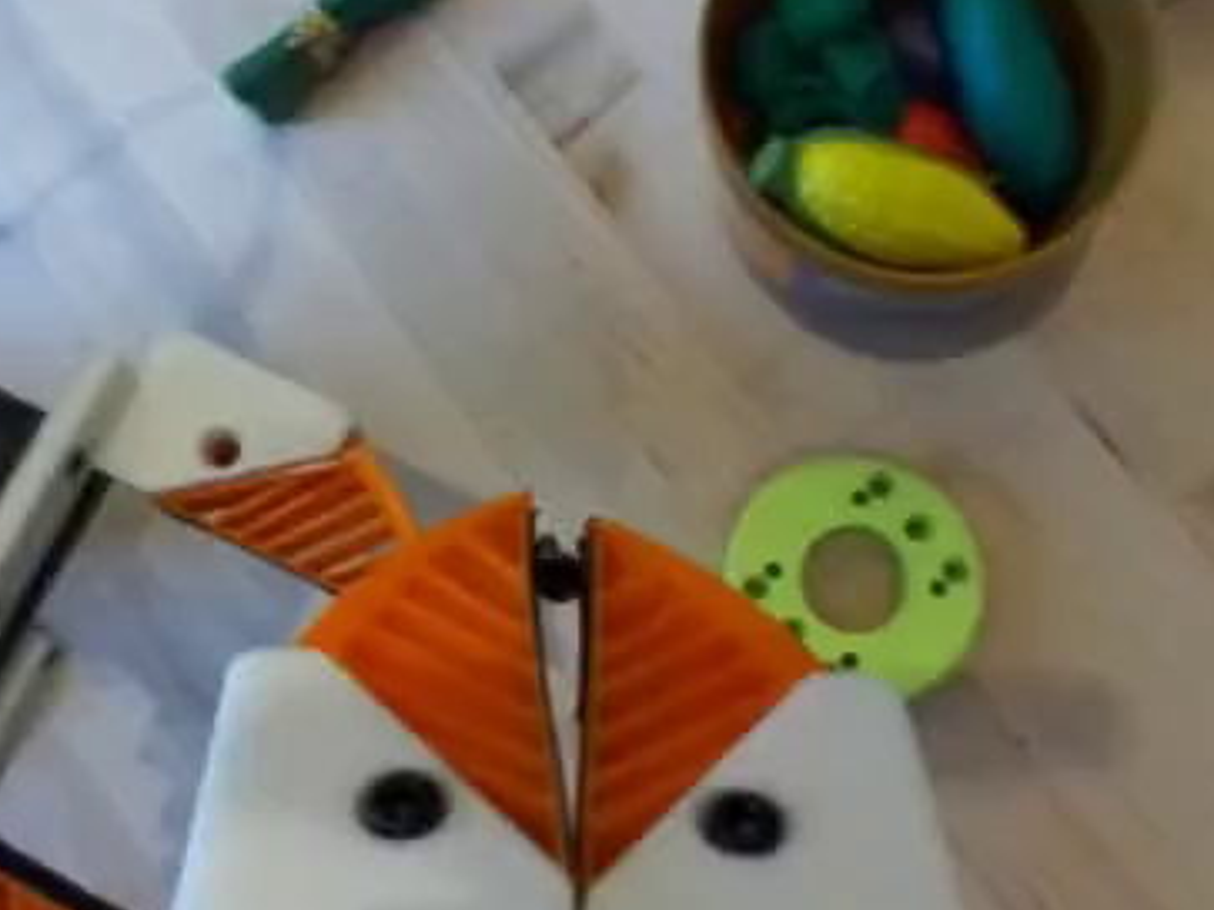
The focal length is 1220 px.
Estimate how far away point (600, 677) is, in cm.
16.3
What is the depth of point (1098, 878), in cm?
42.4
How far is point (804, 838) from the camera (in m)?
0.138
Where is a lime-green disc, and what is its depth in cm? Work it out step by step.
Location: (844, 490)
Endpoints: (768, 481), (968, 649)
Span in the image = √((968 - 768)² + (649 - 481)²) = 261 px
Actual span ≈ 8.9 cm
Depth = focal length · actual span / span in the image = 1220 · 8.9 / 261 = 41.6 cm
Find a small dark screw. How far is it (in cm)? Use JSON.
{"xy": [406, 794], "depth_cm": 13.9}
